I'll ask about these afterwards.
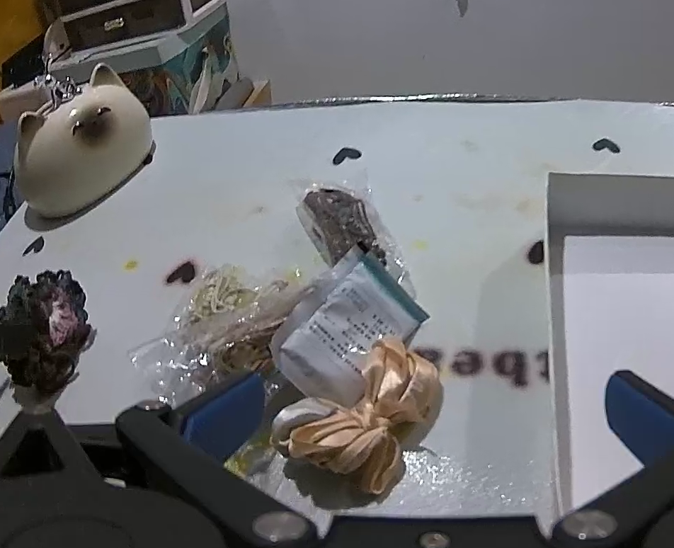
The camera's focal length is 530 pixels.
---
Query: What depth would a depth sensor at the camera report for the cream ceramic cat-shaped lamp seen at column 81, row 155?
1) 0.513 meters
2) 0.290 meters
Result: 1) 0.513 meters
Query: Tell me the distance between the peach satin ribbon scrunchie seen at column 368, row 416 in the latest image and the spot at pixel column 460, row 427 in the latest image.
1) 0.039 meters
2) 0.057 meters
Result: 2) 0.057 meters
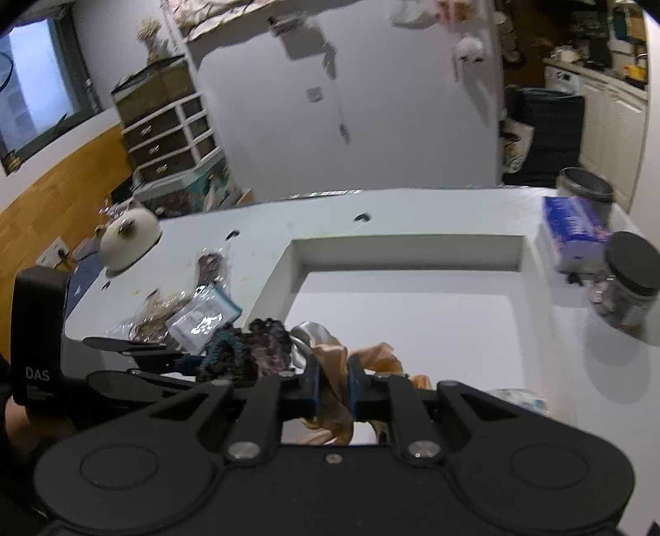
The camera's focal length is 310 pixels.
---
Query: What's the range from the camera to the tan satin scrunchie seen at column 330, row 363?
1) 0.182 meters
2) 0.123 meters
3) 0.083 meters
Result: 2) 0.123 meters
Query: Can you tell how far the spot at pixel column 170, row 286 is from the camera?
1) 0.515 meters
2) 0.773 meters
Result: 1) 0.515 meters
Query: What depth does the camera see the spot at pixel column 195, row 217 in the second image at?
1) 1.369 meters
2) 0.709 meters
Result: 2) 0.709 meters
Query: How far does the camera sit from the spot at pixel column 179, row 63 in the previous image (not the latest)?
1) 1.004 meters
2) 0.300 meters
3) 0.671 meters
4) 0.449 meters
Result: 1) 1.004 meters
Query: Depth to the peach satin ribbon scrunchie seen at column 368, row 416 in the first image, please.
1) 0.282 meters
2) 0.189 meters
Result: 1) 0.282 meters
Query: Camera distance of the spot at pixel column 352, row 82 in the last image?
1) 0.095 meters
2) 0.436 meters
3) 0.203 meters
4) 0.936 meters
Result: 4) 0.936 meters
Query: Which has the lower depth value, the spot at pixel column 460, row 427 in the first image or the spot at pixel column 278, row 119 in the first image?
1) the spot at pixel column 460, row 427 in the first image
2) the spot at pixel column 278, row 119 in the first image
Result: 1) the spot at pixel column 460, row 427 in the first image
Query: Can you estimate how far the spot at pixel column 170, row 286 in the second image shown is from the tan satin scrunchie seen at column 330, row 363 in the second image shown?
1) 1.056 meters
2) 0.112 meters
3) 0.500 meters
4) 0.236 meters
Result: 3) 0.500 meters
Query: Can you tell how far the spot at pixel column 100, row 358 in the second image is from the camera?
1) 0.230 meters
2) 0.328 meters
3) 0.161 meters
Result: 3) 0.161 meters
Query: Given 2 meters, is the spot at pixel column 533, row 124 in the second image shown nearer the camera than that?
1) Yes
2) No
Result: 1) Yes
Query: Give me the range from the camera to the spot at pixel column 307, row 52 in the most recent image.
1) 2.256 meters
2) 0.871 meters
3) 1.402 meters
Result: 2) 0.871 meters
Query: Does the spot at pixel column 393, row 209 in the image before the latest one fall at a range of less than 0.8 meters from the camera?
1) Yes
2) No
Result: 1) Yes
